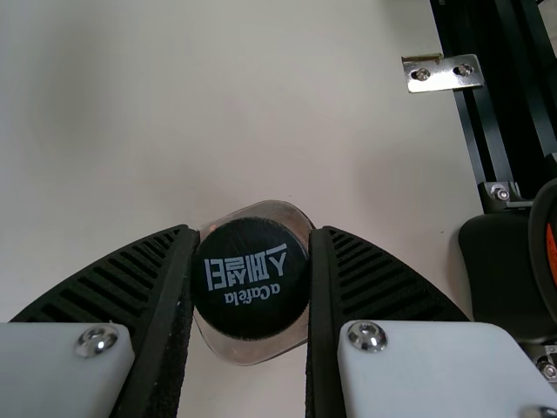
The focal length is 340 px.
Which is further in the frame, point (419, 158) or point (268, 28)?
point (268, 28)

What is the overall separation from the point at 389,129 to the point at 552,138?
14.1cm

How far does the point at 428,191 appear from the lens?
0.281 m

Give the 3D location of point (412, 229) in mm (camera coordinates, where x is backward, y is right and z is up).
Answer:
(-274, 108, -21)

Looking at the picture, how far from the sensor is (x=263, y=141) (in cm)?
29.7

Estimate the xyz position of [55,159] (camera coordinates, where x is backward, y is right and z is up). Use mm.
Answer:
(-300, -199, 39)

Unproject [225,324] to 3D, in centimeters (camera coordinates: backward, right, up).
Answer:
(-10.4, -1.6, -3.7)

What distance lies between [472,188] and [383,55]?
0.477ft

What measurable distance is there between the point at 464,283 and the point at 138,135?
0.982 feet

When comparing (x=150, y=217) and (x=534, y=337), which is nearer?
(x=534, y=337)

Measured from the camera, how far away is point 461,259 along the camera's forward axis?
0.874ft

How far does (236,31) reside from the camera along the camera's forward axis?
328 millimetres

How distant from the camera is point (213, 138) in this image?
11.80 inches

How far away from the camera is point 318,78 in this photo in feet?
1.021

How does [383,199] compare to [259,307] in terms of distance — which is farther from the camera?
[383,199]

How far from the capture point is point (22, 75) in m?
0.324

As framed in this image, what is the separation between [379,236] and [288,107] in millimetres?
137

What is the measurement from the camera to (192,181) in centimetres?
29.1

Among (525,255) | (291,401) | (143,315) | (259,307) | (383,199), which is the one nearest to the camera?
(143,315)

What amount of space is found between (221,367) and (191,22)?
31.5cm

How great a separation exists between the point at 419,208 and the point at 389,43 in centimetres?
16.1

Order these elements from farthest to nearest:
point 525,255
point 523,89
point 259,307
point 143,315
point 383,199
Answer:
point 523,89 > point 383,199 > point 525,255 > point 259,307 > point 143,315

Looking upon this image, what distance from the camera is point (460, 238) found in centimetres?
26.5
